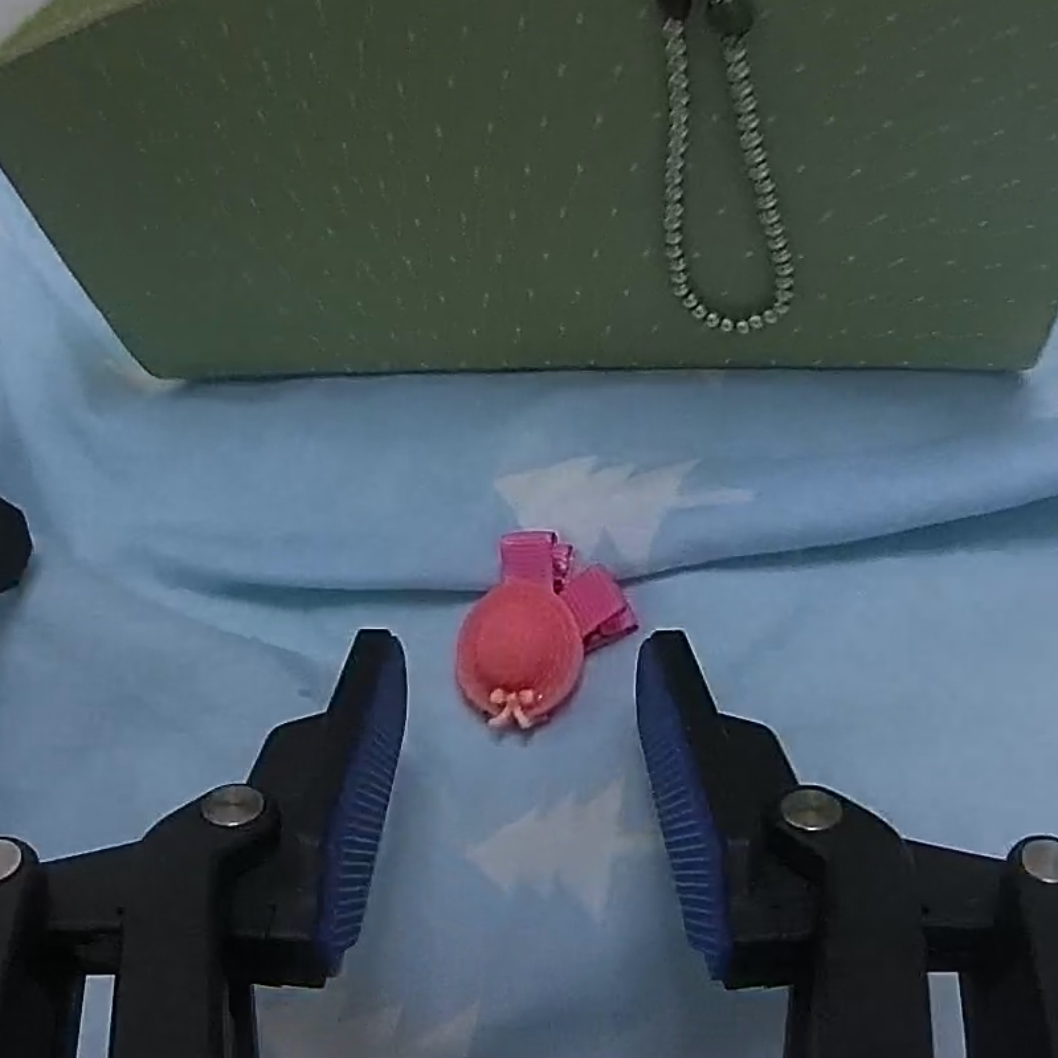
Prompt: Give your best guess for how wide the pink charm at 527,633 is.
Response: 0.031 m

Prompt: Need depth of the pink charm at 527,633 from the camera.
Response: 0.139 m

